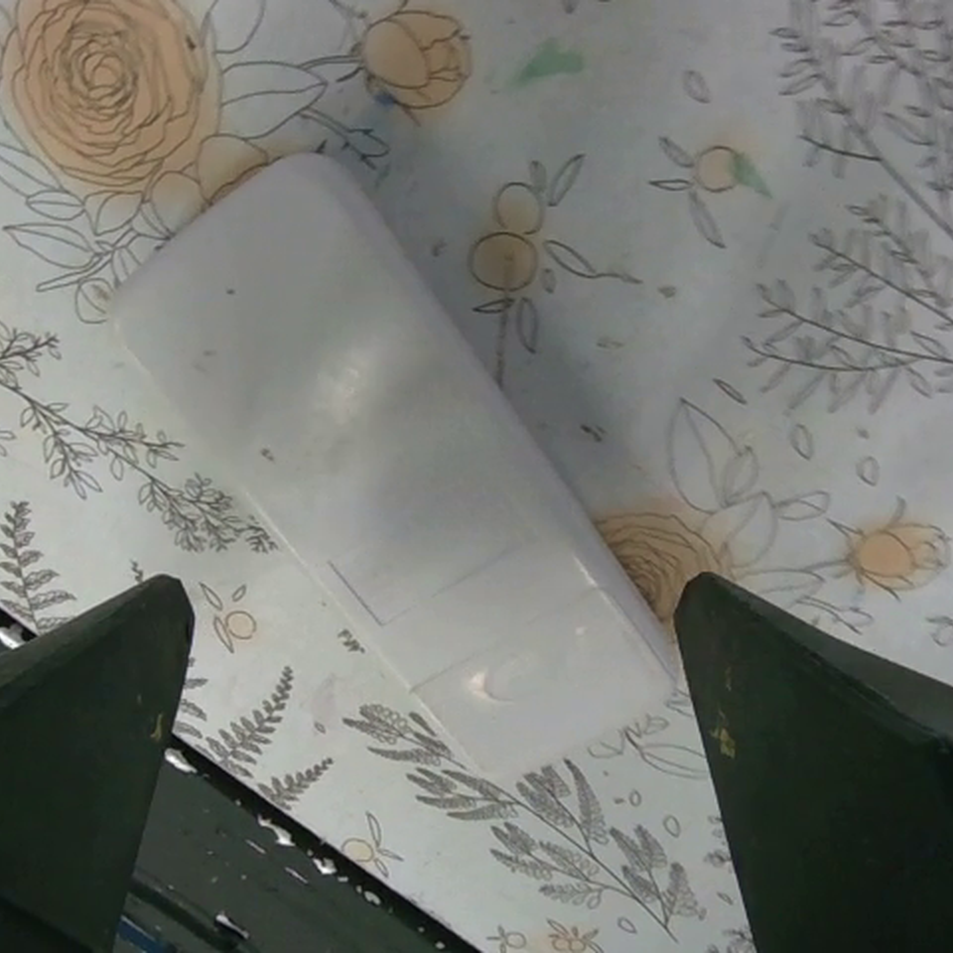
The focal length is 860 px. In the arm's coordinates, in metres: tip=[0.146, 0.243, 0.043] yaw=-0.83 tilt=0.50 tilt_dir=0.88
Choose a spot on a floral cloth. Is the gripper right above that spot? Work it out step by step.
Floral cloth: at (834, 243)
Going straight down, the gripper lands at: (441, 539)
Offset right in the image ≈ 0.073 m
Offset up in the image ≈ 0.056 m
Image right, in the arm's axes = (cos(yaw), sin(yaw)) = (cos(-0.83), sin(-0.83)) = (0.675, -0.738)
Image up, in the arm's axes = (-sin(yaw), cos(yaw)) = (0.738, 0.675)
Move = offset right × image right + offset up × image up = 0.073 × (0.675, -0.738) + 0.056 × (0.738, 0.675) = (0.091, -0.016) m
Goal = tip + move = (0.146, 0.243) + (0.091, -0.016) = (0.237, 0.227) m
Length of the move = √(0.091² + (-0.016)²) = 0.092 m
Lined up (within 0.02 m)? 0.092 ≥ 0.02, so no
